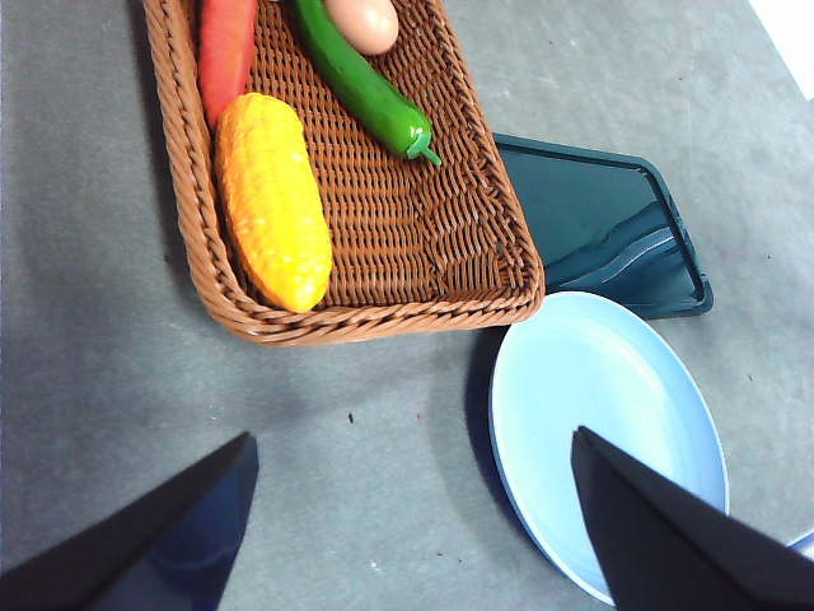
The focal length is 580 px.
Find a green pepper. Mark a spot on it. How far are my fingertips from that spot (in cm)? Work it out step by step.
Where the fingertips would meet: at (421, 445), depth ≈ 12.3 cm
Green pepper: at (394, 120), depth ≈ 36.7 cm
Ahead = object depth − fingertip depth = 36.7 − 12.3 = 24.4 cm
Right of the fingertips ≈ -1.5 cm
Down from the fingertips ≈ -14.8 cm
Straight-line distance = √(ahead² + right² + down²) = √(24.4² + (-1.5)² + (-14.8)²) = 28.6 cm
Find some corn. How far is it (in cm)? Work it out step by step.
Location: (270, 191)
Opposite edges: (227, 214), (318, 191)
Size in pixels = √((318 − 227)² + (214 − 191)²) = 94 px
True size ≈ 4.4 cm
Depth = focal length × true size / size in pixels = 580 × 4.4 / 94 = 27.1 cm
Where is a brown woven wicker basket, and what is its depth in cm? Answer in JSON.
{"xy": [434, 247], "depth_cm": 37.7}
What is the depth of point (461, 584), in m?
0.30
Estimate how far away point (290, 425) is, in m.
0.29
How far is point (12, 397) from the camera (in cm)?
23.8
